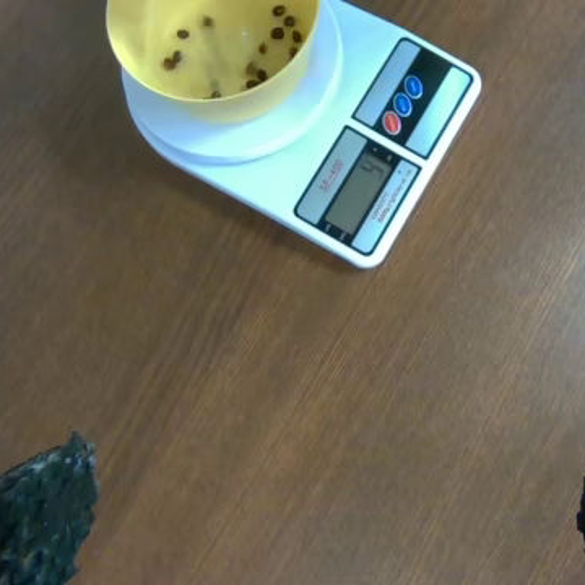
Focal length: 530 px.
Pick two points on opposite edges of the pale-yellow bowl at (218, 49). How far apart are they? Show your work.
Real size: about 10.3 cm
Edges: (119, 60), (307, 60)
Size in pixels = 307 - 119 = 188 px
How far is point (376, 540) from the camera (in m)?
0.305
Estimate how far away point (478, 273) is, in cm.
33.4
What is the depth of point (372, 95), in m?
0.339
